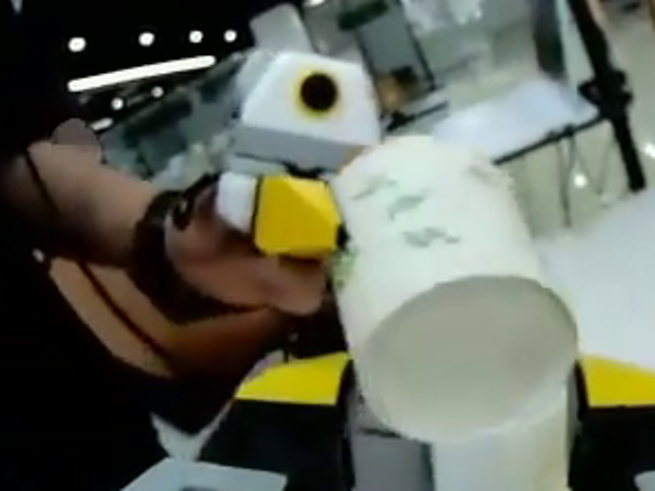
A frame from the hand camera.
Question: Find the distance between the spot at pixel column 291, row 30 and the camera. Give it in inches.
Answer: 220.1 inches.

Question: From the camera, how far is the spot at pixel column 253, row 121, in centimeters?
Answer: 25.0 centimeters.

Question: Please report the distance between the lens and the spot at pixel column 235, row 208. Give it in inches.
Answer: 8.2 inches.

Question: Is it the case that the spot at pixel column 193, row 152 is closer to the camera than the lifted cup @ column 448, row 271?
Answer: Nope.

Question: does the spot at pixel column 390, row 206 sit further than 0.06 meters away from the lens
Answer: Yep.

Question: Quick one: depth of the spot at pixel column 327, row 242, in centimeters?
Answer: 14.3 centimeters.

